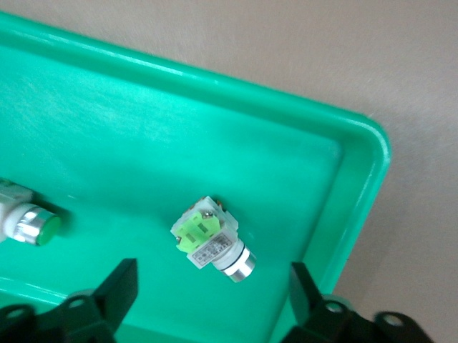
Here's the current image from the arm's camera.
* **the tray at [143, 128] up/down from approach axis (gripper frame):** up: 0.092 meters
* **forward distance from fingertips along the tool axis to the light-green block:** 0.027 meters
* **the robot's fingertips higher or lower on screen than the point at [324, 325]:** higher
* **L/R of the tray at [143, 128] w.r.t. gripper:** left
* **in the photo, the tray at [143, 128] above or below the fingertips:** above
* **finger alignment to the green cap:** left: 0.129 meters and up: 0.016 meters
